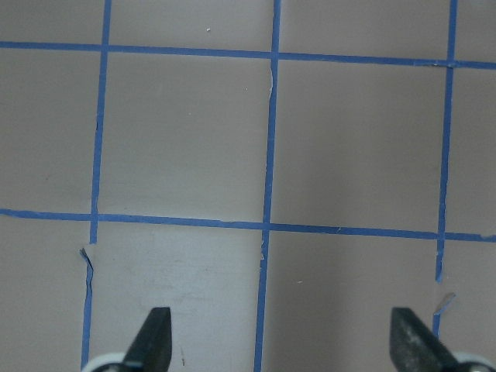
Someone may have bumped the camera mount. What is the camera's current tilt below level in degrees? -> 88
